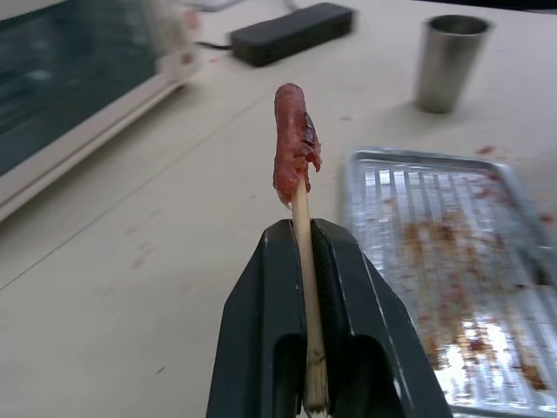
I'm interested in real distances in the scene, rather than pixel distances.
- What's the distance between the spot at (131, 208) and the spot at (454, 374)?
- 26.8 cm.
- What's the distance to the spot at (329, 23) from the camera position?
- 50.6 cm.
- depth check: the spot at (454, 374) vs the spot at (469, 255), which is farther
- The spot at (469, 255).
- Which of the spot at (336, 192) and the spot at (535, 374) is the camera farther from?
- The spot at (336, 192).
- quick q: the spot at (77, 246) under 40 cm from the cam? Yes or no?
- Yes.
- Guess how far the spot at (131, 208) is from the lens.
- 30.2 cm.
